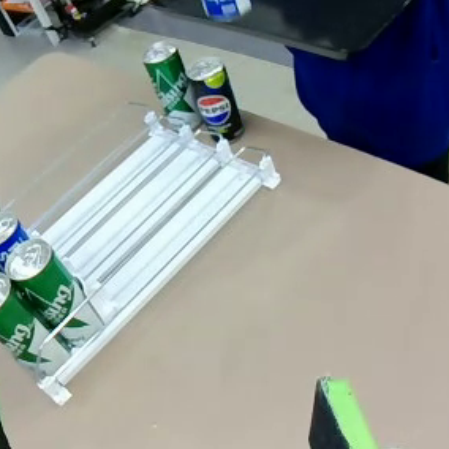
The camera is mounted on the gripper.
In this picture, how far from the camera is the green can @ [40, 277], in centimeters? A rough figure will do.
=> Depth: 54 cm.
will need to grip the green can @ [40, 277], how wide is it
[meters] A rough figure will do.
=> Roughly 0.05 m.
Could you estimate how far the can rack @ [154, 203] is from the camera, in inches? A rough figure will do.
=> 30 in, roughly.
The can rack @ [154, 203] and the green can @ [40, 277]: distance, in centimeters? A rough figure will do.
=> Roughly 25 cm.
